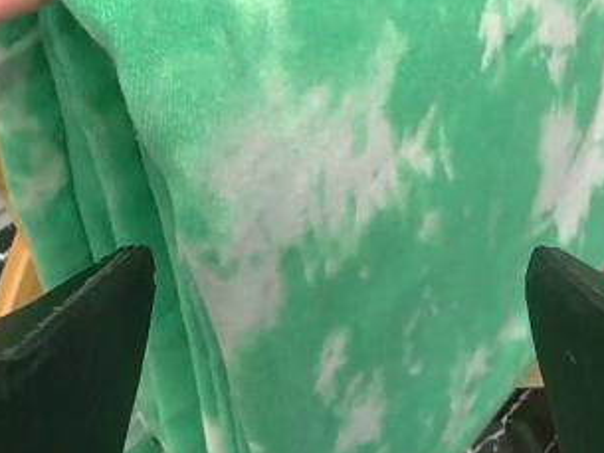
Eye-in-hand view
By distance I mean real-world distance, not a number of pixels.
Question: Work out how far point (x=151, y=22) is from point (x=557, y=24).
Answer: 0.142 metres

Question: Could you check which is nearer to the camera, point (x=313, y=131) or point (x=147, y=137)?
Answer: Point (x=147, y=137)

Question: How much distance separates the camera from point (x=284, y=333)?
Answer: 0.170 metres

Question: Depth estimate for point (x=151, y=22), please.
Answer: 0.127 metres

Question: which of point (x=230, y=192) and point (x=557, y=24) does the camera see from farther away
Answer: Point (x=557, y=24)

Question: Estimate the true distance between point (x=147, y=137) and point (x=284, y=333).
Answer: 0.058 metres

